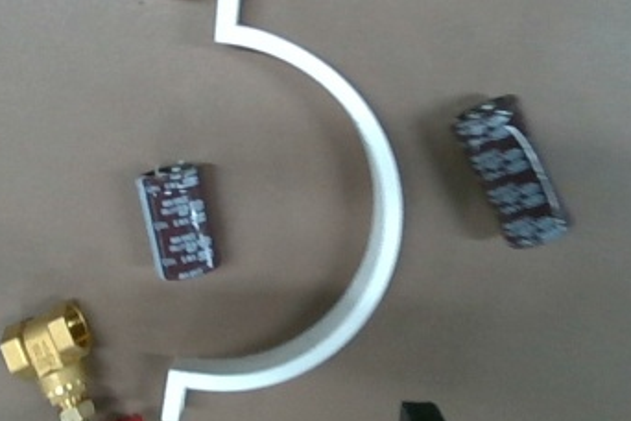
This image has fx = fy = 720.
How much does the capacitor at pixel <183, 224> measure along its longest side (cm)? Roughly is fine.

5 centimetres

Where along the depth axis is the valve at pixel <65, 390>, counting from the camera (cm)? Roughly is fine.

32 centimetres

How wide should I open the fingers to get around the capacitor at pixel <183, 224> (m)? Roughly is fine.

0.03 metres

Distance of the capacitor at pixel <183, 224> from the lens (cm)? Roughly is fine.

31 centimetres

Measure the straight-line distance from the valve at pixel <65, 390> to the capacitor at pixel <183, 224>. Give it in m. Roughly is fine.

0.09 metres

